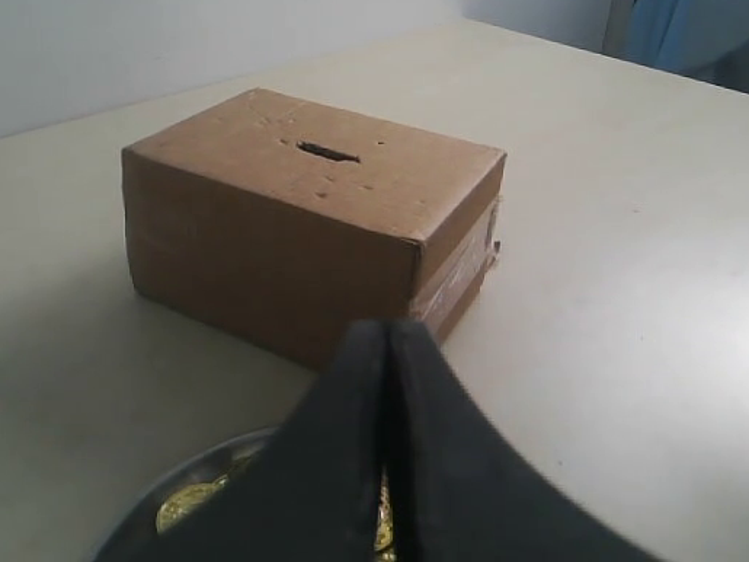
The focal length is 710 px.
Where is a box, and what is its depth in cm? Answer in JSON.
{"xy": [288, 220], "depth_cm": 37.3}
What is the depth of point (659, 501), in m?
0.349
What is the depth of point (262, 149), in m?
0.425
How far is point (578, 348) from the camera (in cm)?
44.3
